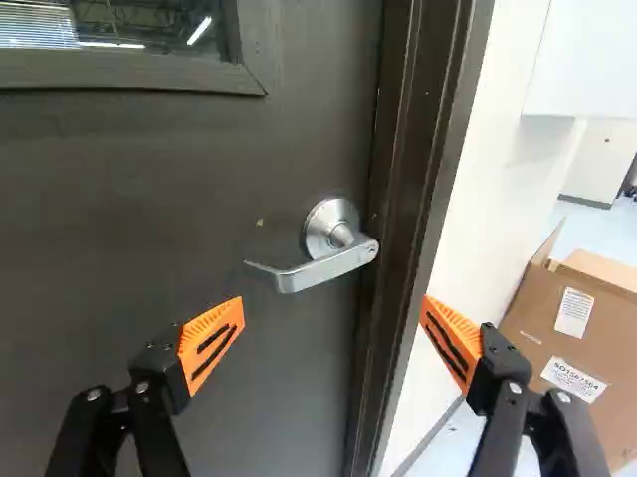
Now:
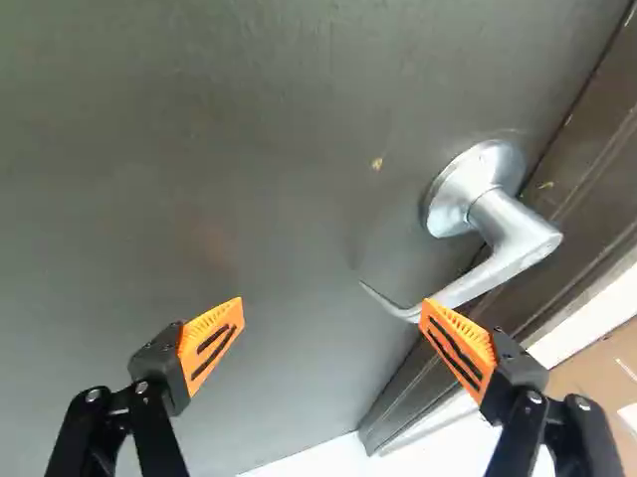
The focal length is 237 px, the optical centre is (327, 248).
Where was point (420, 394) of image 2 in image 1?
[370, 409]
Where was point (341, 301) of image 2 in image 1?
[267, 329]
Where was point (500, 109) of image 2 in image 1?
[326, 180]
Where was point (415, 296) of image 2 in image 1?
[329, 313]
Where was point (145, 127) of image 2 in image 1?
[98, 221]
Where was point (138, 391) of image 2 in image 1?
on the gripper
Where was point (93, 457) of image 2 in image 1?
on the gripper
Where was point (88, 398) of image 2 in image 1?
on the gripper
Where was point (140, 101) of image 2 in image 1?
[95, 207]
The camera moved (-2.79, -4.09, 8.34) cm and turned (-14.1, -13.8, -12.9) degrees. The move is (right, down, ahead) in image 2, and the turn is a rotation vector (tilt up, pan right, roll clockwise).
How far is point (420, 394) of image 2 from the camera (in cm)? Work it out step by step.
Same point in image 1: (370, 409)
Lens distortion: small
Corrected for the turn = (370, 409) rotated by (14.1, 13.8, 12.9) degrees = (393, 352)
Parallax in y = 352 - 394 = -42 px
Pixels from centre = 352 - 248 = 104 px
Depth = (focal length * move down - pixels from centre * move ahead) / parallax = (237 * (-4.09) - 104 * 8.34) / (-42) = (-969.33 - 867.36) / (-42) = -1836.69 / (-42) = 43.7 cm
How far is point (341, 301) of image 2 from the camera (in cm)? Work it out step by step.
Same point in image 1: (267, 329)
Lens distortion: small
Corrected for the turn = (267, 329) rotated by (14.1, 13.8, 12.9) degrees = (318, 258)
Parallax in y = 258 - 301 = -43 px
Pixels from centre = 258 - 248 = 10 px
Depth = (focal length * move down - pixels from centre * move ahead) / parallax = (237 * (-4.09) - 10 * 8.34) / (-43) = (-969.33 - 83.4) / (-43) = -1052.73 / (-43) = 24.5 cm
